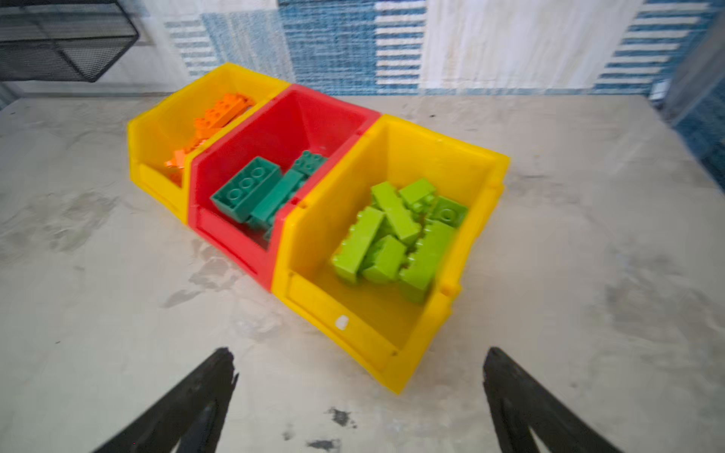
**Question:** What's the range from the camera to point (442, 238)?
**Answer:** Approximately 21.8 cm

**Question:** Estimate the real-world distance between point (267, 381) and point (187, 311).
**Answer:** Approximately 10.4 cm

**Question:** Could you work out the distance between point (549, 342) and point (216, 272)?
**Answer:** Approximately 30.2 cm

**Question:** Which is further into the scene, point (216, 272) or point (168, 34)?
**Answer:** Point (168, 34)

**Question:** Point (187, 311) or point (267, 381), which one's closer?
**Answer:** Point (267, 381)

